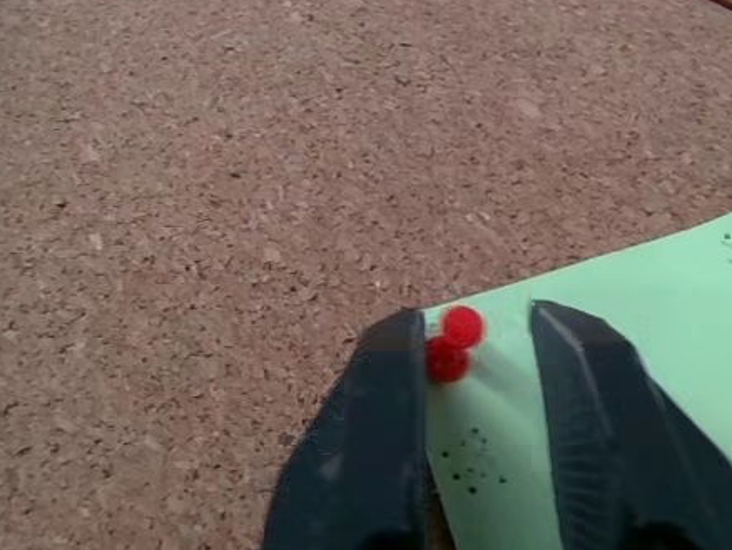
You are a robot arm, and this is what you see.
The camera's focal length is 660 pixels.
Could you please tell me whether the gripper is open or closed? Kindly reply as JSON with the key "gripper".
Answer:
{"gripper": "open"}
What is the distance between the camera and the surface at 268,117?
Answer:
about 14.7 cm
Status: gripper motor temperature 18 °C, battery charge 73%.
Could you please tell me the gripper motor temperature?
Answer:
18 °C.
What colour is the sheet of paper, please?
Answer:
Light green.
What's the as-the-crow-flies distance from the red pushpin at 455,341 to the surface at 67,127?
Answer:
about 10.5 cm
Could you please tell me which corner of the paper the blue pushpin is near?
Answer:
The pushpin is red, not blue; it's near the paper's upper-left corner.
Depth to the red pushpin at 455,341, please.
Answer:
about 10.2 cm
